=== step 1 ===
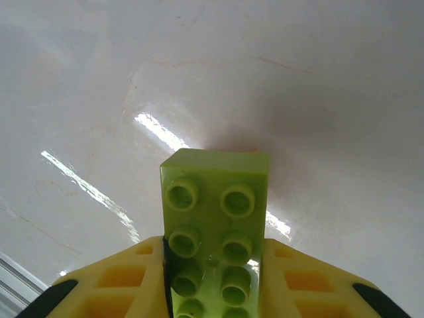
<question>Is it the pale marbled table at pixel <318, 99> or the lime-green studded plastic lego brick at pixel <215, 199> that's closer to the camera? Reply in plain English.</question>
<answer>The lime-green studded plastic lego brick is closest.</answer>
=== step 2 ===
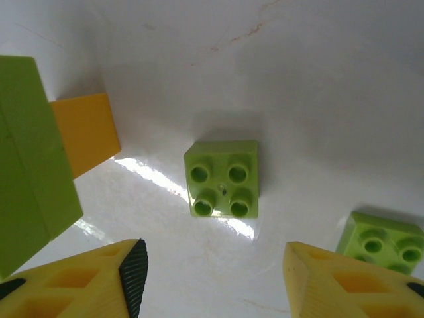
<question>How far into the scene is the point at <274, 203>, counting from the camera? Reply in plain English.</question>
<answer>13.4 centimetres.</answer>
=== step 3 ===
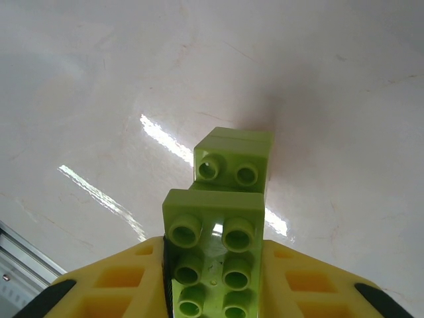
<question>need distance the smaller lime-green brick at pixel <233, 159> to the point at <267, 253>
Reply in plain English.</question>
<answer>Approximately 4.2 centimetres.</answer>
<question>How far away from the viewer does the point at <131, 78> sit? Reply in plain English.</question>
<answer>Approximately 19.0 centimetres.</answer>
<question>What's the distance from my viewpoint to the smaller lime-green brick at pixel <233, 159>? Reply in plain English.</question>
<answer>Close to 10.8 centimetres.</answer>
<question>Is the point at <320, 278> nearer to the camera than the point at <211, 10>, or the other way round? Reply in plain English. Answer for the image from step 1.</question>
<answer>The closer one is the point at <320, 278>.</answer>
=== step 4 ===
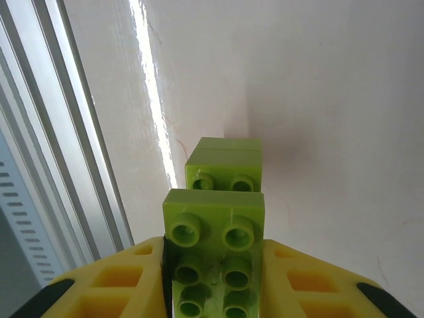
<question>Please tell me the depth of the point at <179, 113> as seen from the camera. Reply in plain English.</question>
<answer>Somewhere near 19.4 centimetres.</answer>
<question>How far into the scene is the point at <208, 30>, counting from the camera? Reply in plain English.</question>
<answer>Looks like 16.9 centimetres.</answer>
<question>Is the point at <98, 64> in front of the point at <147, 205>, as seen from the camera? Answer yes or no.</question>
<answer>yes</answer>
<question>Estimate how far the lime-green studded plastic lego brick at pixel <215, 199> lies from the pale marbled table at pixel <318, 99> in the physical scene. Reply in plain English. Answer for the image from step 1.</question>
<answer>About 7.3 centimetres apart.</answer>
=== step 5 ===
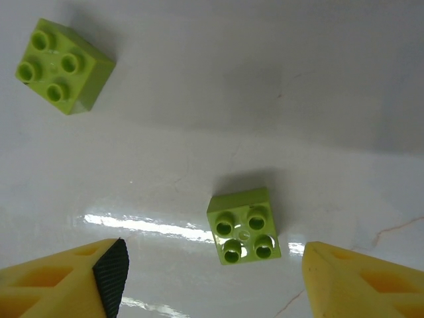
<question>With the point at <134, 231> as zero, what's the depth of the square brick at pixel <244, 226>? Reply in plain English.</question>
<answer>Estimated -3.2 centimetres.</answer>
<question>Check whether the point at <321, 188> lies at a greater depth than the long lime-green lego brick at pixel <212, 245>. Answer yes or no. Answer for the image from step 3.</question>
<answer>yes</answer>
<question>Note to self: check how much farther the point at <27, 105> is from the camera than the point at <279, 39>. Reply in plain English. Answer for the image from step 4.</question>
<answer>The point at <27, 105> is farther by 4.6 centimetres.</answer>
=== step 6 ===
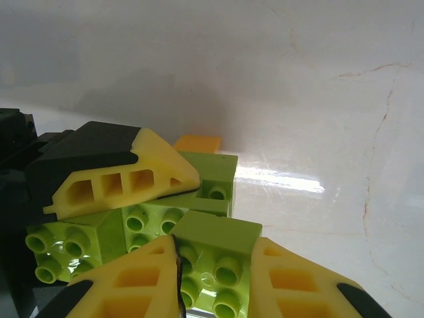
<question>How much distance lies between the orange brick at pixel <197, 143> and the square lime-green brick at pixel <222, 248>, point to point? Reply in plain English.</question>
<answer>They're about 11.8 centimetres apart.</answer>
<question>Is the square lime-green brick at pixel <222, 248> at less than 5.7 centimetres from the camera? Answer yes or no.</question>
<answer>no</answer>
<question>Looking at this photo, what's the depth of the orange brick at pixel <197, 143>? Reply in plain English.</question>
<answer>Roughly 19.3 centimetres from the viewpoint.</answer>
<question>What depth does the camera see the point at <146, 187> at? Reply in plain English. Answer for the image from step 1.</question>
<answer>The point at <146, 187> sits about 15.9 centimetres away.</answer>
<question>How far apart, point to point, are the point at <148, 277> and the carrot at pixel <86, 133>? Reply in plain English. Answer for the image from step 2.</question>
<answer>About 10.4 centimetres, straight-line.</answer>
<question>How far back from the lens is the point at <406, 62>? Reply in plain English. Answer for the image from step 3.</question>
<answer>The point at <406, 62> sits about 14.2 centimetres away.</answer>
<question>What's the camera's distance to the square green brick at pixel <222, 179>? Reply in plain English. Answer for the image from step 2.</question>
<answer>Maybe 11.2 centimetres.</answer>
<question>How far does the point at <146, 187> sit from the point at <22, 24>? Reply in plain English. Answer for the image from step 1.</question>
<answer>Around 11.2 centimetres, point to point.</answer>
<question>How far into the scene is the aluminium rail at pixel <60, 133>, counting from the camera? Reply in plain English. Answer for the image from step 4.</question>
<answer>Looks like 21.6 centimetres.</answer>
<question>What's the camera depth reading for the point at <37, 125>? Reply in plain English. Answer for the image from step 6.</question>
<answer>The depth is 23.1 centimetres.</answer>
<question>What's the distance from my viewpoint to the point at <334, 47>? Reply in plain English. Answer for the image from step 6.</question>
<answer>Around 17.1 centimetres.</answer>
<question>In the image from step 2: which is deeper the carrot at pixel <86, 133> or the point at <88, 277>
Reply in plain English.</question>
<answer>The carrot at pixel <86, 133> is farther.</answer>
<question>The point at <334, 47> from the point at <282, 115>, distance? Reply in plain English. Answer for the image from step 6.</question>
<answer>Roughly 5.5 centimetres.</answer>
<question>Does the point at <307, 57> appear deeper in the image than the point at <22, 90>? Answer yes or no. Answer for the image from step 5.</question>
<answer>no</answer>
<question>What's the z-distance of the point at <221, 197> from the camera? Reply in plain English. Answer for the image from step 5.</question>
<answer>I'd say 14.4 centimetres.</answer>
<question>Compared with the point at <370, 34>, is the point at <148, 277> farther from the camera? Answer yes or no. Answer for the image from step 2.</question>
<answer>yes</answer>
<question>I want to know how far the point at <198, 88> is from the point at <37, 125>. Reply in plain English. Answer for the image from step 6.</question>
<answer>approx 15.1 centimetres</answer>
